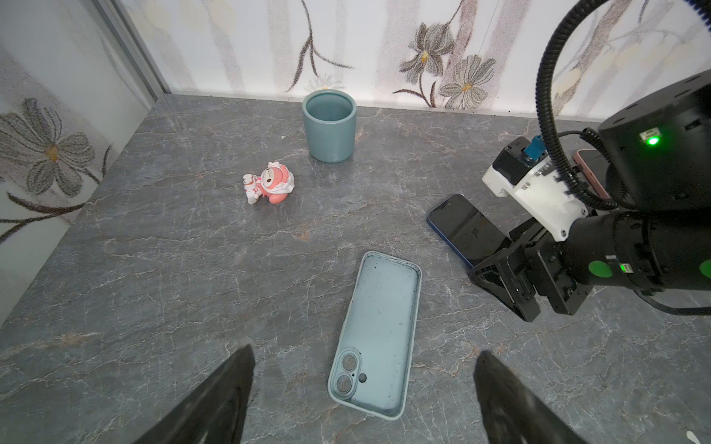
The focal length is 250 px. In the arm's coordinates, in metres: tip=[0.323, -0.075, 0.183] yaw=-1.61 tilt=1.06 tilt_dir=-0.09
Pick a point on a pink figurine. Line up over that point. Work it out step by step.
Pink figurine: at (275, 184)
Where the gripper would land: (343, 385)
Offset right in the picture ≈ -0.096 m
Offset up in the picture ≈ 0.202 m
Picture right, in the arm's axes = (cos(yaw), sin(yaw)) = (cos(-1.61), sin(-1.61)) = (-0.039, -0.999)
Picture up, in the arm's axes = (-sin(yaw), cos(yaw)) = (0.999, -0.039)
Move = offset right · picture right + offset up · picture up = -0.096 · (-0.039, -0.999) + 0.202 · (0.999, -0.039) = (0.206, 0.088) m
New position = tip + move = (0.323, -0.075) + (0.206, 0.088) = (0.529, 0.013) m
Distance to move = √(0.206² + 0.088²) = 0.224 m
Lined up already (within 0.02 m)? 0.224 ≥ 0.02, so no
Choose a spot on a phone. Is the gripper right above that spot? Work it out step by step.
Phone: at (472, 236)
Where the gripper would land: (343, 385)
Offset right in the picture ≈ 0.168 m
Offset up in the picture ≈ 0.159 m
Picture right, in the arm's axes = (cos(yaw), sin(yaw)) = (cos(-1.61), sin(-1.61)) = (-0.039, -0.999)
Picture up, in the arm's axes = (-sin(yaw), cos(yaw)) = (0.999, -0.039)
Move = offset right · picture right + offset up · picture up = 0.168 · (-0.039, -0.999) + 0.159 · (0.999, -0.039) = (0.152, -0.174) m
New position = tip + move = (0.323, -0.075) + (0.152, -0.174) = (0.475, -0.249) m
Distance to move = √(0.152² + (-0.174)²) = 0.231 m
Lined up (within 0.02 m)? 0.231 ≥ 0.02, so no
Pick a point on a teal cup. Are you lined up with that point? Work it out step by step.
Teal cup: at (329, 105)
Where the gripper would land: (343, 385)
Offset right in the picture ≈ -0.036 m
Offset up in the picture ≈ 0.332 m
Picture right, in the arm's axes = (cos(yaw), sin(yaw)) = (cos(-1.61), sin(-1.61)) = (-0.039, -0.999)
Picture up, in the arm's axes = (-sin(yaw), cos(yaw)) = (0.999, -0.039)
Move = offset right · picture right + offset up · picture up = -0.036 · (-0.039, -0.999) + 0.332 · (0.999, -0.039) = (0.333, 0.023) m
New position = tip + move = (0.323, -0.075) + (0.333, 0.023) = (0.656, -0.052) m
Distance to move = √(0.333² + 0.023²) = 0.334 m
Lined up (within 0.02 m)? 0.334 ≥ 0.02, so no
